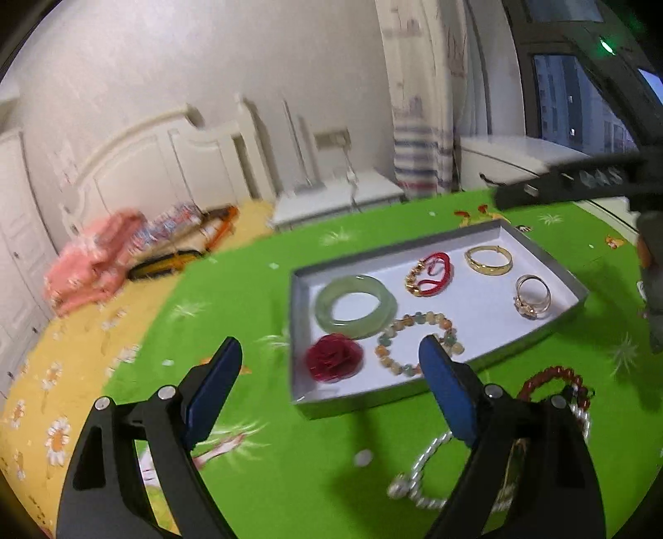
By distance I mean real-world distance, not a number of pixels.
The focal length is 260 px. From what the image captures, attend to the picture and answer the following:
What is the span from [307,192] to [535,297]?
107.5 centimetres

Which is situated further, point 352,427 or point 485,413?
point 352,427

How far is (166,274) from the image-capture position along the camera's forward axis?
84.3cm

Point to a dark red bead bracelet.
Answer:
[553,382]

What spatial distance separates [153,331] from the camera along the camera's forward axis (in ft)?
0.982

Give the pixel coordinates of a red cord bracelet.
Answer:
(428, 274)

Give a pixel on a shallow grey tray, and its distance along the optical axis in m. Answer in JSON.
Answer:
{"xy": [439, 236], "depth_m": 0.293}

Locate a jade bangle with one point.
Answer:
[353, 306]

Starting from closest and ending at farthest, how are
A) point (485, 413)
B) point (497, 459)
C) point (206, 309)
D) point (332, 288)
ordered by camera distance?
point (497, 459), point (485, 413), point (332, 288), point (206, 309)

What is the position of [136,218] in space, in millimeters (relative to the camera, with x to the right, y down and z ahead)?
(-1087, -302, 1104)

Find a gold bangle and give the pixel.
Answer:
(489, 259)

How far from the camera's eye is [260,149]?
111.1cm

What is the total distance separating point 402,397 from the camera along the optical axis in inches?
6.70

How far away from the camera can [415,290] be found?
0.839ft

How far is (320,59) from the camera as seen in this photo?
916mm

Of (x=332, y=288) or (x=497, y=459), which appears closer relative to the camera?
(x=497, y=459)

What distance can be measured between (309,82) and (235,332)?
1.214 metres

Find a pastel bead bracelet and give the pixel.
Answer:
(417,341)

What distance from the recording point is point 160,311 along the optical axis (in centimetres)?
33.9

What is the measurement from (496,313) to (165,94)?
1.548 meters

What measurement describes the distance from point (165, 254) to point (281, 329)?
2.677ft

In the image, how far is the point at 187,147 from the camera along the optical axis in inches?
40.47

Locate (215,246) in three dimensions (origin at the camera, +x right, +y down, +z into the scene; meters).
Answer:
(-0.446, -0.100, 0.918)
